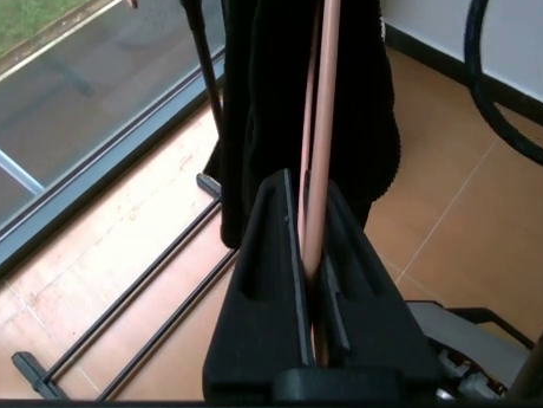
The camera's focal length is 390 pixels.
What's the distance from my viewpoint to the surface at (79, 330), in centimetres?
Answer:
112.9 centimetres
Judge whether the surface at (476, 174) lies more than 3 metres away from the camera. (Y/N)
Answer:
N
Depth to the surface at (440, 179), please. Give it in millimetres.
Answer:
1353 millimetres
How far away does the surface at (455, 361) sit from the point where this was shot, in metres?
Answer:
0.913 metres
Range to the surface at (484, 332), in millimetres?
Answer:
874 millimetres
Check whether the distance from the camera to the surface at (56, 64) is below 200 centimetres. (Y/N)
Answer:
Y
